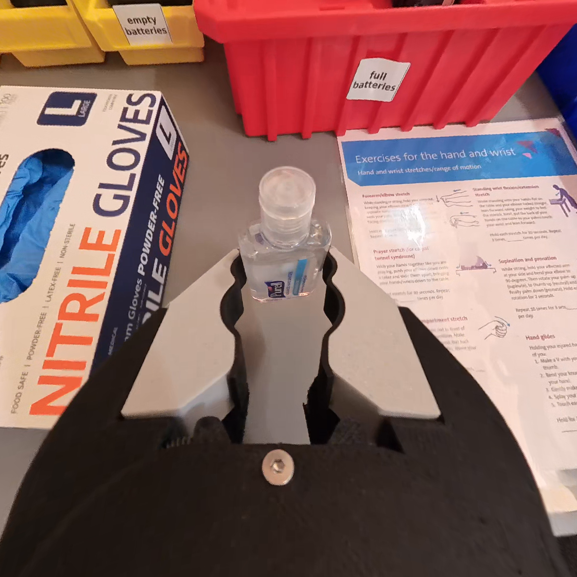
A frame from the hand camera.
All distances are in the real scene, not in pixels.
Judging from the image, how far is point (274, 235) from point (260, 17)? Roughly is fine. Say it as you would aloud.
fifteen centimetres
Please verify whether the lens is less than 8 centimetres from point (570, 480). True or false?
false
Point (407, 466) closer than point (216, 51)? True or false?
true
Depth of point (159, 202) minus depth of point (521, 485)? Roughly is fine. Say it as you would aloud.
fourteen centimetres
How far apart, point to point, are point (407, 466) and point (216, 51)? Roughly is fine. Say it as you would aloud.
thirty-eight centimetres
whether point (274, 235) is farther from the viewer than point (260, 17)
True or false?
false
